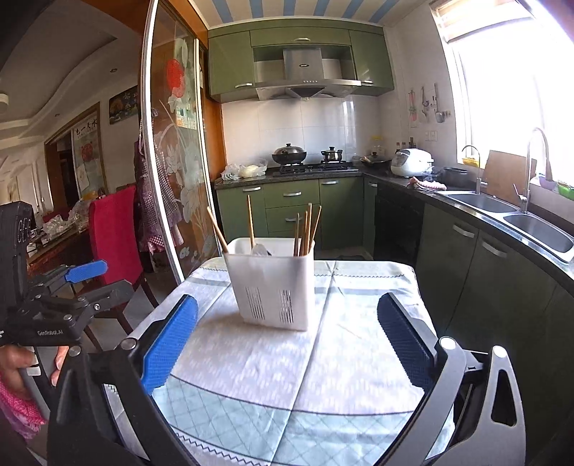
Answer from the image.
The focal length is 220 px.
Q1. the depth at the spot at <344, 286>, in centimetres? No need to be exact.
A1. 48 cm

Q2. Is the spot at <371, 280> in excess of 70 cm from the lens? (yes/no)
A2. no

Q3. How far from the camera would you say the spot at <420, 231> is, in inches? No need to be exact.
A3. 40 in

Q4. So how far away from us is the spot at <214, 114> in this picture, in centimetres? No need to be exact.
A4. 190 cm

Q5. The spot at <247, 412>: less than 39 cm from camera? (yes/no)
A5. yes

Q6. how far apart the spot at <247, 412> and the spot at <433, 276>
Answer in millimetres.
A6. 1053 mm

